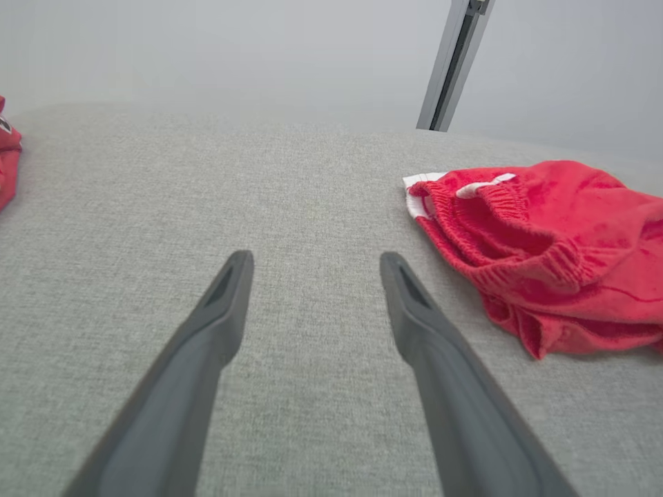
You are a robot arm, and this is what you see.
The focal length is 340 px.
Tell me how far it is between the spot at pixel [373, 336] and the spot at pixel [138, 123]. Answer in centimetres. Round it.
32 centimetres
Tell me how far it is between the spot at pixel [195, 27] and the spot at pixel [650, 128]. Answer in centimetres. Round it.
95 centimetres
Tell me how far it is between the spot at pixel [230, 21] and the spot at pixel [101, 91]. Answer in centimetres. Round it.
31 centimetres
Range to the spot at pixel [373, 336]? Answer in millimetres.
170 millimetres
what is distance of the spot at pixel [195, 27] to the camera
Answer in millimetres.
580 millimetres
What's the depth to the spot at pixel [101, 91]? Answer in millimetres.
652 millimetres
